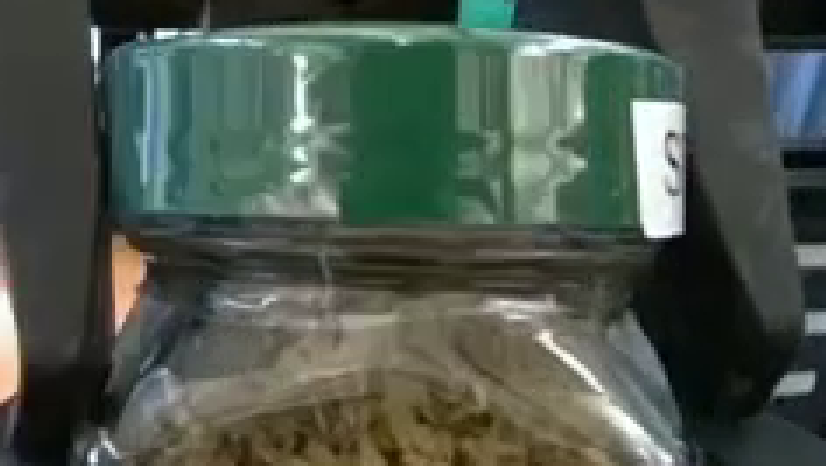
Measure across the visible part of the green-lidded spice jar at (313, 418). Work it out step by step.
Physical size ≈ 4.0 cm
Endpoints: (96, 418), (677, 418)
Size in pixels = 677 − 96 = 581 px
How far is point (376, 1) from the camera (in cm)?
16.0
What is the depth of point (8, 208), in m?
0.087
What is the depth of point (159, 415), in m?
0.076
